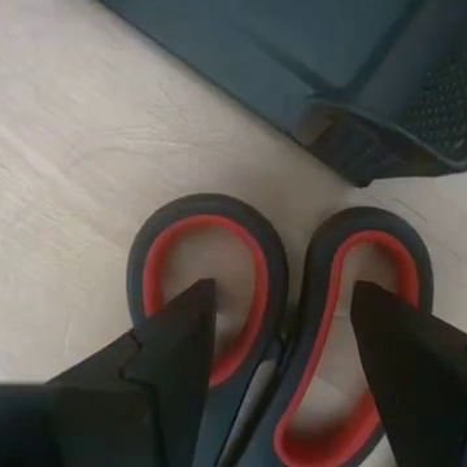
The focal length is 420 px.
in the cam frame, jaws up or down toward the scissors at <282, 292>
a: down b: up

b

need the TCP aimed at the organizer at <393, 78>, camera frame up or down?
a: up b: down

a

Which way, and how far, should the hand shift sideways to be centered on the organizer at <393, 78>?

0.020 m right

